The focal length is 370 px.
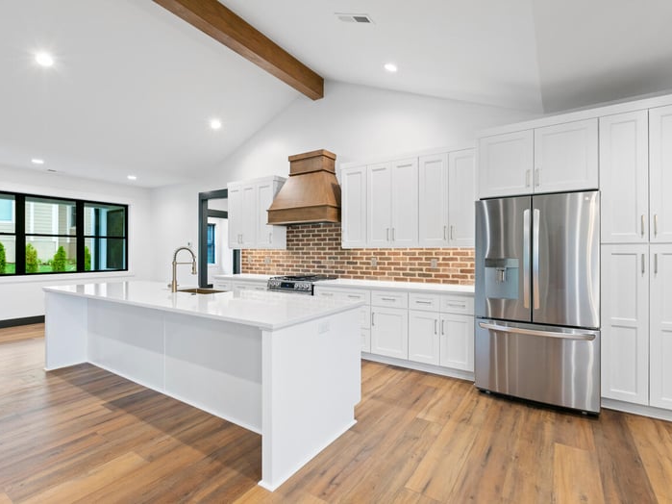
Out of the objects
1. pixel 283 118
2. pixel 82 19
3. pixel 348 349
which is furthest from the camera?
pixel 283 118

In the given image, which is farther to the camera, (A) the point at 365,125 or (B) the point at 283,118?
(B) the point at 283,118

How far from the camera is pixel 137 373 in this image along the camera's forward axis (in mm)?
3351

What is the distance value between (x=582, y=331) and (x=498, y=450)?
1.20m

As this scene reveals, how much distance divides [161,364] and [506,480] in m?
2.63

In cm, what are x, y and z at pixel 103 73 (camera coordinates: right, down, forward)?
(-264, -203, 415)

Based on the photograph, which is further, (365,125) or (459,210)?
(365,125)

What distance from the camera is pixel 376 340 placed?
4.10m

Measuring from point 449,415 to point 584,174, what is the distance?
7.07 feet

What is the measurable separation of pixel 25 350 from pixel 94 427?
9.57ft

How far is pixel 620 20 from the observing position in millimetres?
2295

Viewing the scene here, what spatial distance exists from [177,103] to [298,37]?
2.07 meters

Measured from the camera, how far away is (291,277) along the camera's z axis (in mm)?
4821

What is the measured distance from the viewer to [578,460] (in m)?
2.26

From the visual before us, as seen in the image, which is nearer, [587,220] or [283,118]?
[587,220]

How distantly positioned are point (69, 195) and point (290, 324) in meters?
6.65

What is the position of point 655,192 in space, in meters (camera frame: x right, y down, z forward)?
(2.33, -0.43, 2.77)

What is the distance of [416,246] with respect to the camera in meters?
4.13

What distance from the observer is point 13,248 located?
6.10 m

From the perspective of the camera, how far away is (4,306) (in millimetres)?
5858

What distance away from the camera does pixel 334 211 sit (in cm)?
472

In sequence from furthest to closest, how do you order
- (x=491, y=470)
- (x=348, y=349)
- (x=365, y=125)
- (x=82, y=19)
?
(x=365, y=125) → (x=82, y=19) → (x=348, y=349) → (x=491, y=470)

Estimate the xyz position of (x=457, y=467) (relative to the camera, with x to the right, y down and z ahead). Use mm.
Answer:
(703, 1256, 2176)
